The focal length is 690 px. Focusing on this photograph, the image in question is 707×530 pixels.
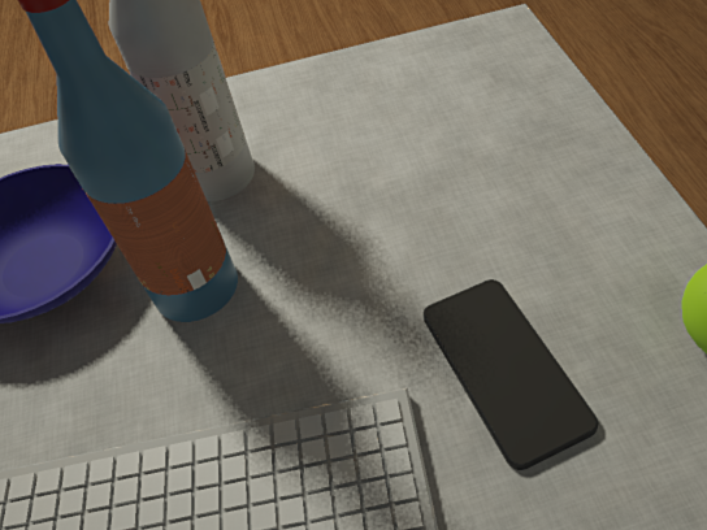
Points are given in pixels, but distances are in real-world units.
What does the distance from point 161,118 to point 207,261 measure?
0.437ft

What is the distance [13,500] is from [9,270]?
0.235m

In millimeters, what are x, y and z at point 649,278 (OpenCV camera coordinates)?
(246, 12, 564)

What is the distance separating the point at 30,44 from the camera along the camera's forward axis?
240.1cm

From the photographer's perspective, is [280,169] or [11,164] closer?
[280,169]

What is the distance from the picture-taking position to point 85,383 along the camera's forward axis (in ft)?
1.887

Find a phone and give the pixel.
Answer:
(510, 374)

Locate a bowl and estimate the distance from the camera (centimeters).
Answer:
[13,248], 67.4 centimeters

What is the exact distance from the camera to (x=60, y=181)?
68.3cm

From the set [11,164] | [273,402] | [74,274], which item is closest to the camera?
[273,402]

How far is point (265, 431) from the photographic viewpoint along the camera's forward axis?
50.9cm

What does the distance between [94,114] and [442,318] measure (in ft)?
0.978

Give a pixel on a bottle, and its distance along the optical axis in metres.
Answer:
(128, 156), 0.454 metres

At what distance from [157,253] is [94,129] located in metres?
0.116

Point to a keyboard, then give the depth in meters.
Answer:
(185,524), 0.476 meters

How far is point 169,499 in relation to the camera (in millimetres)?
488

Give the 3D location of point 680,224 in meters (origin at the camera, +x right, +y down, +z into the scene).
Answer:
(0.288, -0.036, 0.594)

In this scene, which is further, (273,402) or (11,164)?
(11,164)

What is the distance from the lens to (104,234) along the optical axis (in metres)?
0.659

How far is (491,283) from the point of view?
0.572 metres

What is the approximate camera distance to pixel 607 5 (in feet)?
7.010
